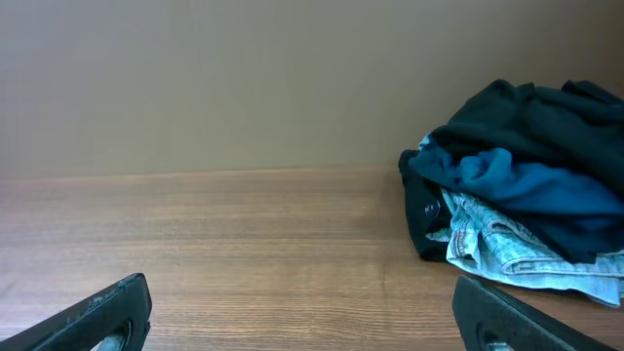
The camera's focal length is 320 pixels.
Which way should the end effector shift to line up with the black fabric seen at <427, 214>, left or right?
Right.

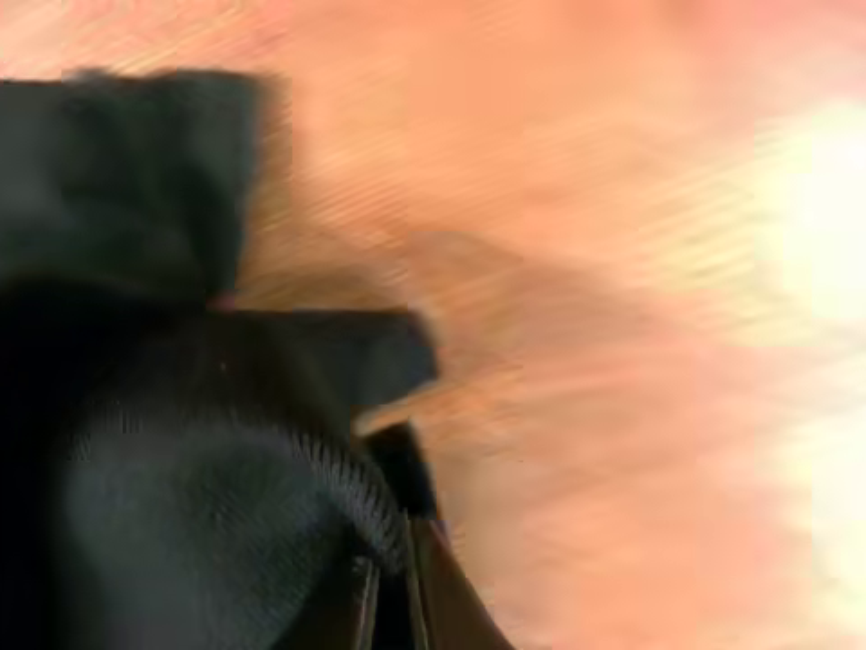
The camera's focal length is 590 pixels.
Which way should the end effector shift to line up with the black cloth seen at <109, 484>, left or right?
Left.

